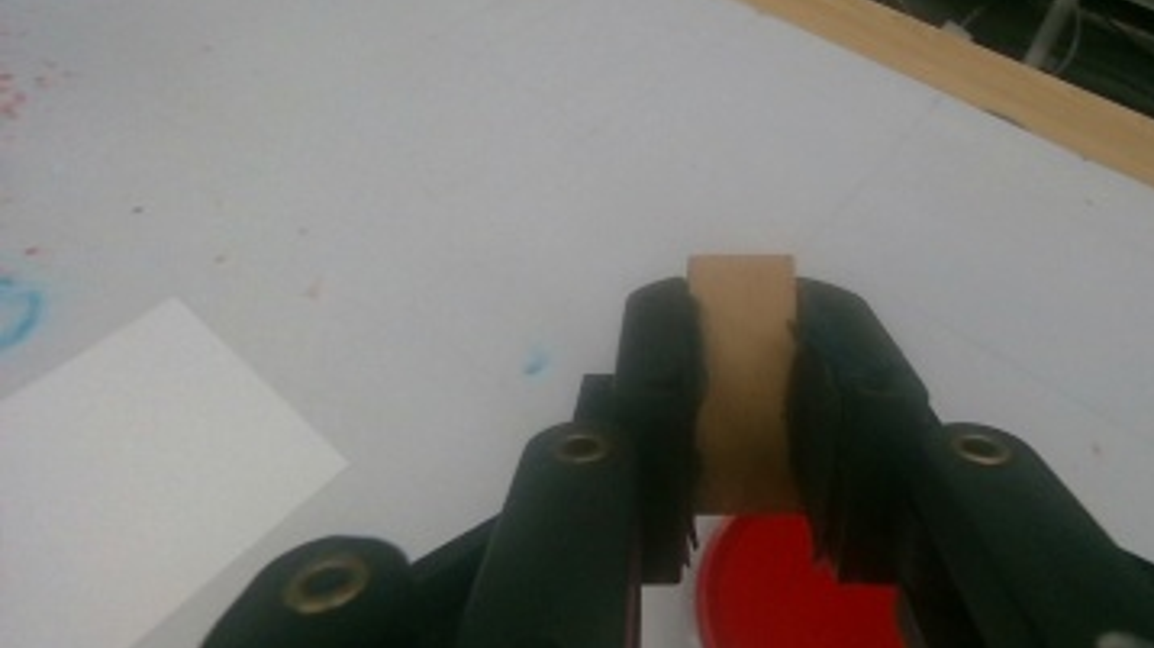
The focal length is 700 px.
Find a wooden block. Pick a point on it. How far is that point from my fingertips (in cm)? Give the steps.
Where the fingertips would meet: at (737, 359), depth: about 11.2 cm
Wooden block: at (743, 375), depth: about 9.5 cm
Ahead = object depth - fingertip depth = 9.5 - 11.2 = -1.7 cm
Right of the fingertips: about -0.1 cm
Down from the fingertips: about 0.1 cm
Total distance = sqrt(ahead^2 + right^2 + down^2) = sqrt((-1.7)^2 + (-0.1)^2 + 0.1^2) = 1.7 cm
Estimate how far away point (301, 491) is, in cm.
22.3
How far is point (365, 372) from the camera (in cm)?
25.1
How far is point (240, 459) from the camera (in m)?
0.228
